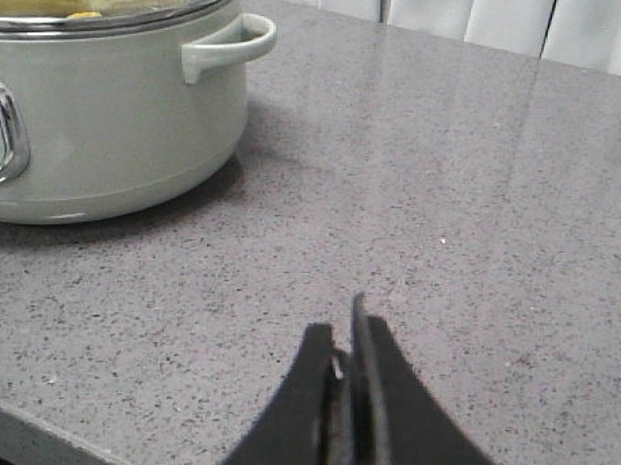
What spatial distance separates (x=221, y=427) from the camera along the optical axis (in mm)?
322

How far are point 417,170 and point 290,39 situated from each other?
29.6 cm

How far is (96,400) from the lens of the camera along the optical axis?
331 mm

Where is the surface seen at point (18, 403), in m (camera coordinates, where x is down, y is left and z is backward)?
(0.080, 0.137, -0.327)

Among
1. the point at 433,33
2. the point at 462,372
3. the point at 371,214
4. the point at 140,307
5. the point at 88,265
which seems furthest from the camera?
the point at 433,33

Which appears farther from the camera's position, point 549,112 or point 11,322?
point 549,112

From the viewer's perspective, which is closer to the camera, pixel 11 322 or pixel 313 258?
pixel 11 322

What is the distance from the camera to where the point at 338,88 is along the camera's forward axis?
25.43 inches

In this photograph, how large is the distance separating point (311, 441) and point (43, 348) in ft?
1.020

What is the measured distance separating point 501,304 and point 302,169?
19.0 centimetres

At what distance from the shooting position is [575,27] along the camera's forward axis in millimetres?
721

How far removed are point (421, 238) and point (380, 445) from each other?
15.03 inches

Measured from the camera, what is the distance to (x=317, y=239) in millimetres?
444

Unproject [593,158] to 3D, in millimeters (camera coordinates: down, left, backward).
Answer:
(-63, -244, -565)

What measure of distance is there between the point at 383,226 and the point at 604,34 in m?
0.429

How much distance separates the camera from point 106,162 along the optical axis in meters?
0.396

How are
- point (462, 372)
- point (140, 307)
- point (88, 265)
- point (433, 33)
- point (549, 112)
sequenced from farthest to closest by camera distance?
point (433, 33) → point (549, 112) → point (88, 265) → point (140, 307) → point (462, 372)

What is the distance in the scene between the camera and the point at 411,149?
556mm

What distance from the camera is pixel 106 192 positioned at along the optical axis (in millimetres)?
407

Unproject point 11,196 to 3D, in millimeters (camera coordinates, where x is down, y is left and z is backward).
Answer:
(-21, 172, -393)

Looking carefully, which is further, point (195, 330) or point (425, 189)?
point (425, 189)

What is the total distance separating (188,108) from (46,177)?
91mm

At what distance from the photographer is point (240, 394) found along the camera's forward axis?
1.112ft
